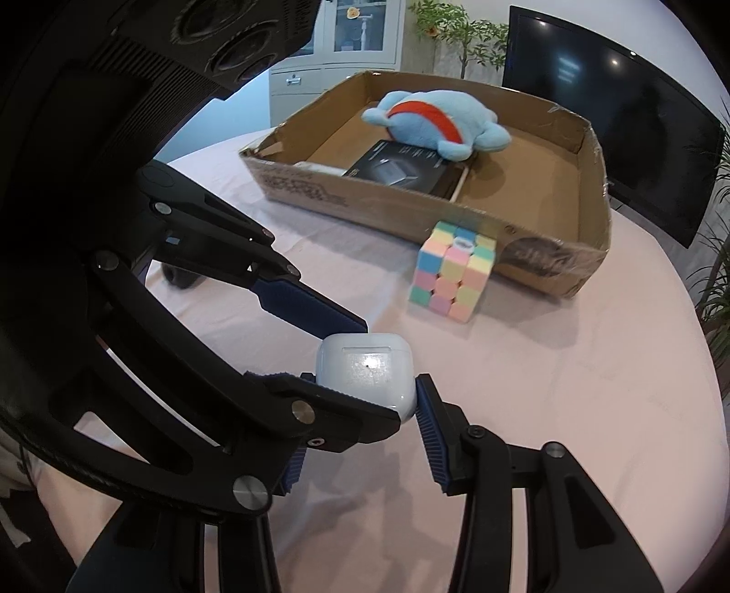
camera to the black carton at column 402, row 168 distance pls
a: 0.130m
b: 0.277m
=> b: 0.277m
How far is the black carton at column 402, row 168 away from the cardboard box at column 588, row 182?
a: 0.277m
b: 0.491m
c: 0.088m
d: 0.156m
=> a: 0.277m
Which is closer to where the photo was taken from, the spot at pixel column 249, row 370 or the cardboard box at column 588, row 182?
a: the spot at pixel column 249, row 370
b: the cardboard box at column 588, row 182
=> a: the spot at pixel column 249, row 370
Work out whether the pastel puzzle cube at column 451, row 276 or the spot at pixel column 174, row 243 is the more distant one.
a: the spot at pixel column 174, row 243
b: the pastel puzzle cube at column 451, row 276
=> b: the pastel puzzle cube at column 451, row 276
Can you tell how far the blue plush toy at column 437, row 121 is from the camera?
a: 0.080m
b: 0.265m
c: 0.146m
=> b: 0.265m
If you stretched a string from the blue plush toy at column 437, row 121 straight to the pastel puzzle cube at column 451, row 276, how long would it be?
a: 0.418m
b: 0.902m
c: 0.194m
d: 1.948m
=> c: 0.194m
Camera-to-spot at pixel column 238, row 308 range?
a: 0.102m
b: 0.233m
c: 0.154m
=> b: 0.233m
